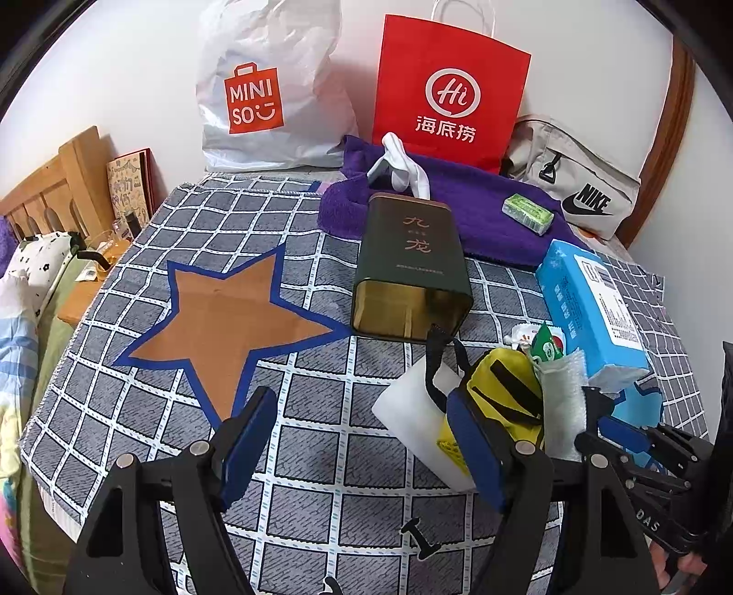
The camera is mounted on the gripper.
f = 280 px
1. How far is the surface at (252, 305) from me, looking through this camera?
About 22.3 cm.
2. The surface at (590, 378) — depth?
About 17.6 cm.
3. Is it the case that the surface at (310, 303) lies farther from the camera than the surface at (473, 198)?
No.
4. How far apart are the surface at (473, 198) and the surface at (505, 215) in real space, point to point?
About 5.6 cm.
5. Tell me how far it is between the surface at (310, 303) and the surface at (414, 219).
About 11.0 cm.
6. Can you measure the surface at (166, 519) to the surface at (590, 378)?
About 33.6 cm.
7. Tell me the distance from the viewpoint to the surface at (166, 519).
About 11.2 cm.
